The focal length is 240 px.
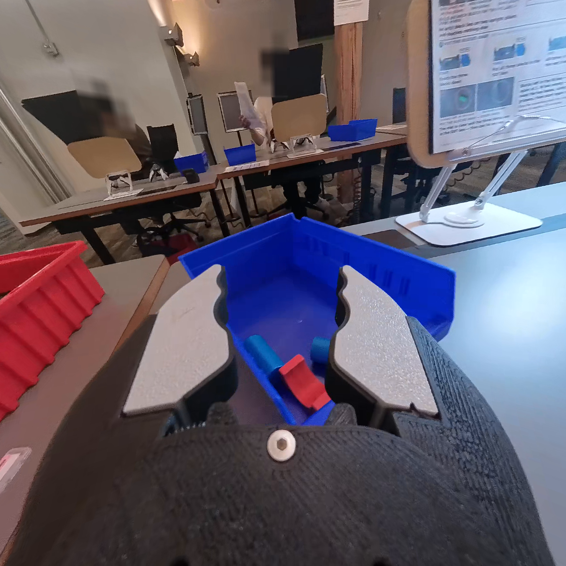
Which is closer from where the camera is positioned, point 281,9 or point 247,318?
point 247,318

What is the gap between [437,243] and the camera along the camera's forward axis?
45.6 centimetres

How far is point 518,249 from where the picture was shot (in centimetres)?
41.0

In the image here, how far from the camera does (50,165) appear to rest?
363.7 centimetres

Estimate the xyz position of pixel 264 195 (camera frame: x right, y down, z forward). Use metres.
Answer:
(-0.281, -1.334, 3.625)

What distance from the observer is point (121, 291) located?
44.9cm

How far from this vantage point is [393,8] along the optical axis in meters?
3.769

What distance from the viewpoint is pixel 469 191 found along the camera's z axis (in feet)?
8.237

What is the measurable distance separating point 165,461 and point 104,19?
500.2 centimetres

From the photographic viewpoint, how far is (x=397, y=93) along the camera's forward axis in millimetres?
2071

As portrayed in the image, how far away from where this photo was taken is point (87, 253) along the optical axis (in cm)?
277.3

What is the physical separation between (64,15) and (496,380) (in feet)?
17.220

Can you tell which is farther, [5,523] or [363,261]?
[363,261]

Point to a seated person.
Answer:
[267, 121]

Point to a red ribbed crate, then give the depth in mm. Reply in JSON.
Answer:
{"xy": [46, 312], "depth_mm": 328}

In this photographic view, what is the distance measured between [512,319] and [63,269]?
634mm

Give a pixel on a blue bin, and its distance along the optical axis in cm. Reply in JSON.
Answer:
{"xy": [376, 260], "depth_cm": 30.6}

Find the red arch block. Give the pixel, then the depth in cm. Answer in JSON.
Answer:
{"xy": [301, 383], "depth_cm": 25.7}

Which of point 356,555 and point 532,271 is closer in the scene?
point 356,555

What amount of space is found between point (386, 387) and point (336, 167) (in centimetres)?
176.3

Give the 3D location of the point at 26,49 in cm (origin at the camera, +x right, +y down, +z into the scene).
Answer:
(-330.6, -299.9, 305.6)
